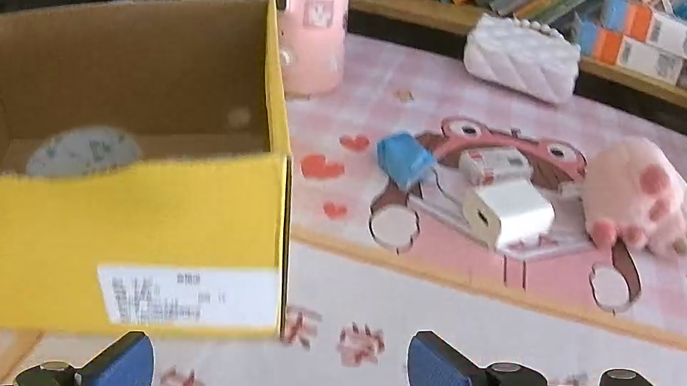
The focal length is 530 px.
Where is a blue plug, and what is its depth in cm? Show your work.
Position in the image: (404, 158)
Edges: (387, 176), (420, 142)
Span in pixels = √((420 − 387)² + (176 − 142)²) = 47 px
Actual span ≈ 3.6 cm
Distance from the camera = focal length × actual span / span in pixels = 530 × 3.6 / 47 = 40.6 cm
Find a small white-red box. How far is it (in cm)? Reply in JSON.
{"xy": [492, 165], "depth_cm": 38.7}
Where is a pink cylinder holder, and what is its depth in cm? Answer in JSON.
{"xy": [308, 6], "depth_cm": 43.2}
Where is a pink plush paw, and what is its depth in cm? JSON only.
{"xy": [645, 194], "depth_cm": 29.7}
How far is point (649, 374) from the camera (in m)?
0.25
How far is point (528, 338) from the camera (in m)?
0.28
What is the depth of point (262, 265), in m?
0.24
